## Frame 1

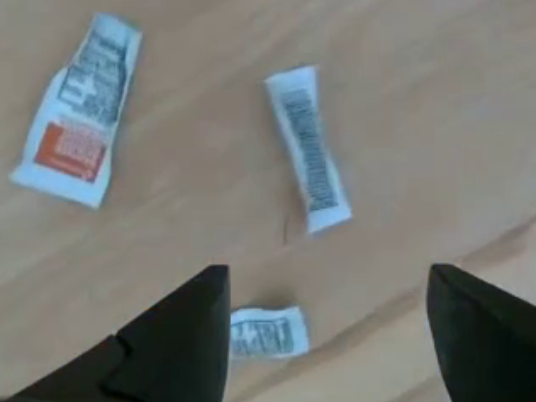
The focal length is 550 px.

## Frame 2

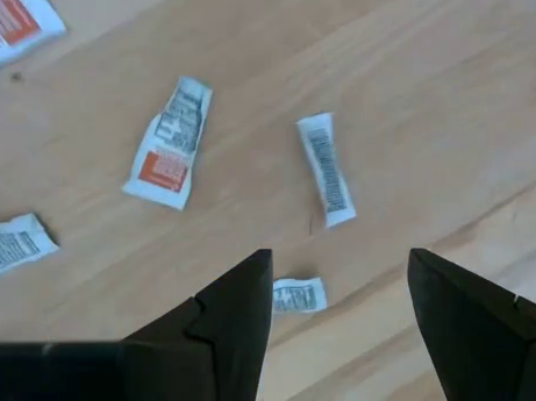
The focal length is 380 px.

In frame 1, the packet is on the left.
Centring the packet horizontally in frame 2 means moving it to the right.
